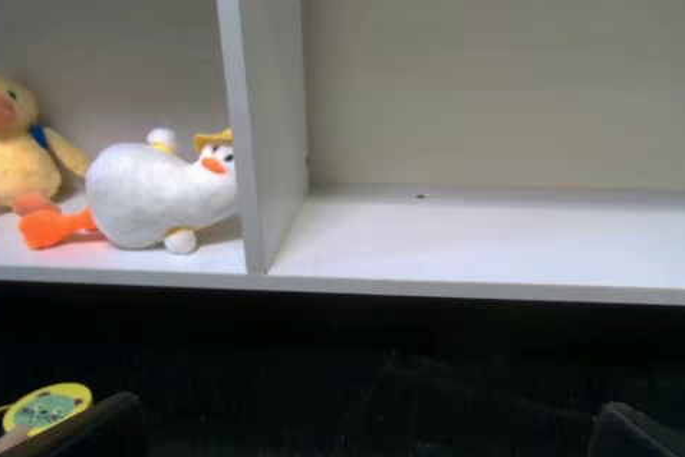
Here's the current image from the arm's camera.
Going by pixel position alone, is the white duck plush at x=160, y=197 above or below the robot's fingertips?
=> above
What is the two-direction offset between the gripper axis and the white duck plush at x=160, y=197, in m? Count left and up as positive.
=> [0.16, -0.05]
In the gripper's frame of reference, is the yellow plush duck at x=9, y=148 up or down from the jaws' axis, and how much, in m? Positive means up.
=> -0.03
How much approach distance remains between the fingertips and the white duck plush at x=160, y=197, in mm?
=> 246
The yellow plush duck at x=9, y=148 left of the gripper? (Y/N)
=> Y
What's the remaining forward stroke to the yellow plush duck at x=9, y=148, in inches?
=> 12
